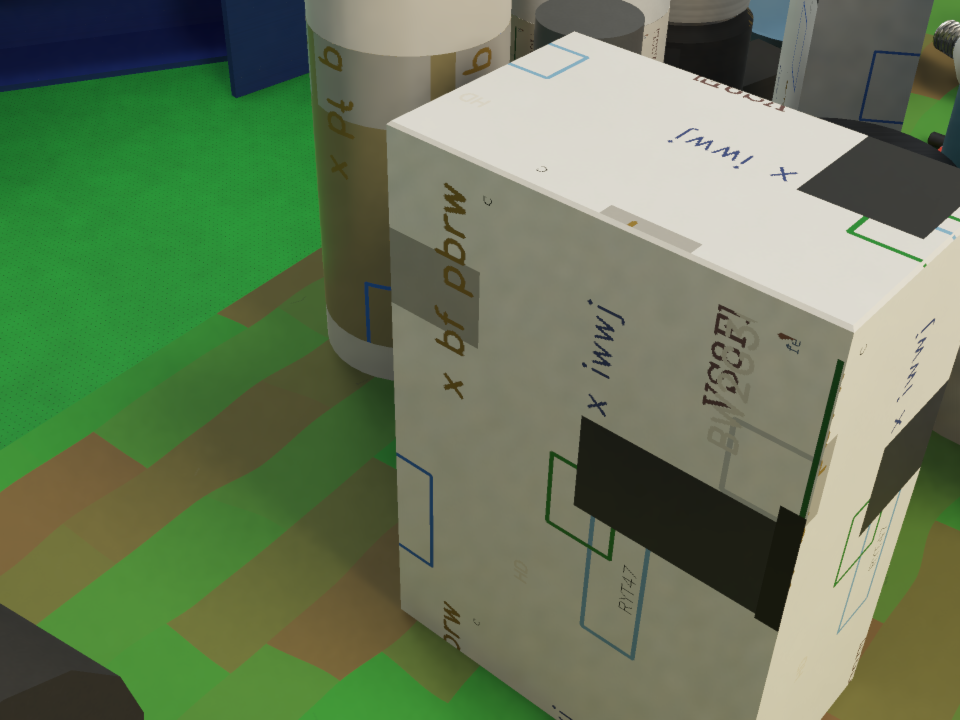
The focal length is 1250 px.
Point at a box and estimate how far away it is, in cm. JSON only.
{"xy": [659, 382], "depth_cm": 25.1}
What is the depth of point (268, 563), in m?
0.382
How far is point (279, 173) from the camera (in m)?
1.935
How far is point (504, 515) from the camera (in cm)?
31.0
